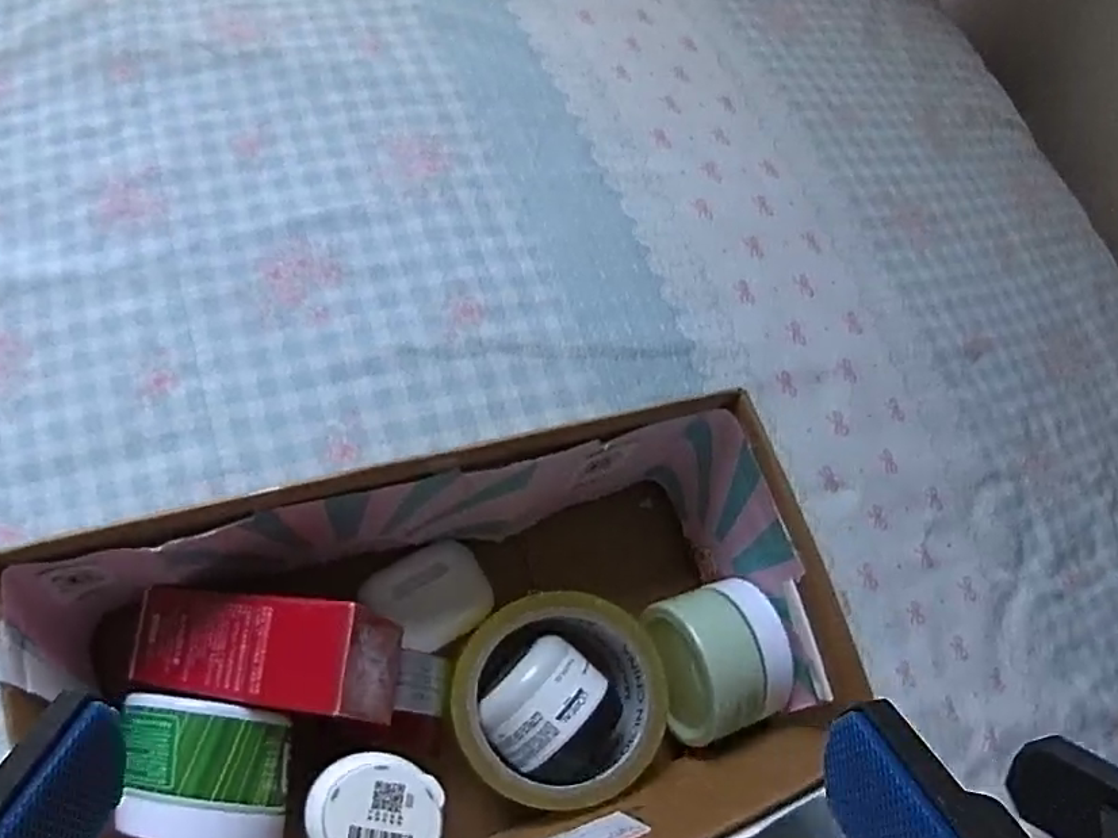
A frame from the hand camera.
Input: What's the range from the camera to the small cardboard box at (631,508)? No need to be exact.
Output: 41 centimeters
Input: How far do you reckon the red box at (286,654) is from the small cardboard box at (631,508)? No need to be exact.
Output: 20 centimeters
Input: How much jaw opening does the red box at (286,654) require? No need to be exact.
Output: 4 centimeters
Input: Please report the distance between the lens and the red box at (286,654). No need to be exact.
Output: 29 centimeters
